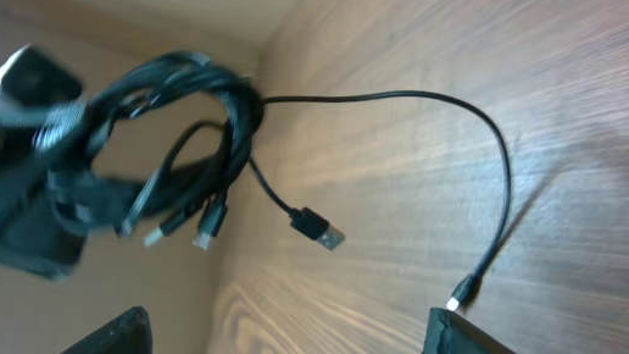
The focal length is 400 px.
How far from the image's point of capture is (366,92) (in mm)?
462

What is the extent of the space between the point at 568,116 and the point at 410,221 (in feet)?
0.475

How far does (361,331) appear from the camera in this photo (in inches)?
14.52

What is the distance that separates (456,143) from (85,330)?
2.673 ft

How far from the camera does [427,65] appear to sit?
371 mm

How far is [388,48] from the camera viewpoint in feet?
1.439

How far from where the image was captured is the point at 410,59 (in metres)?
0.398

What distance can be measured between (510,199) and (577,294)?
6.8 centimetres

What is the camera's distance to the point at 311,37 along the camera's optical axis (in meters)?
0.673

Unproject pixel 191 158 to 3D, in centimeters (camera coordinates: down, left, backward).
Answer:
(-4.3, 27.9, -88.5)

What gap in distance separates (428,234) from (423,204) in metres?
0.027

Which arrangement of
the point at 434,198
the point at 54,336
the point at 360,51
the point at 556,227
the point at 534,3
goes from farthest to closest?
1. the point at 54,336
2. the point at 360,51
3. the point at 434,198
4. the point at 534,3
5. the point at 556,227

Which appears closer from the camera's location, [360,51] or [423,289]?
[423,289]

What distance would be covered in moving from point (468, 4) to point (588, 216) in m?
0.207

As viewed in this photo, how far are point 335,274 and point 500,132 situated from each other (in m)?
0.232

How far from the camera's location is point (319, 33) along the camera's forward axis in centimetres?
64.2

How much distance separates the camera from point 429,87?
1.183 ft

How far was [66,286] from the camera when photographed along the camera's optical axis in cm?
76.9

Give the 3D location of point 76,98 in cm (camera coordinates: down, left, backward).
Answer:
(-5.3, 16.2, -25.9)

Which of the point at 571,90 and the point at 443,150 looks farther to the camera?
the point at 443,150

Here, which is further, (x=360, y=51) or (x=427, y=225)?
(x=360, y=51)

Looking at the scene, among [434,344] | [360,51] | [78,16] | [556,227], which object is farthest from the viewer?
[78,16]

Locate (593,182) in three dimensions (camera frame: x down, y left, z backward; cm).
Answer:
(0.3, -14.9, -21.8)
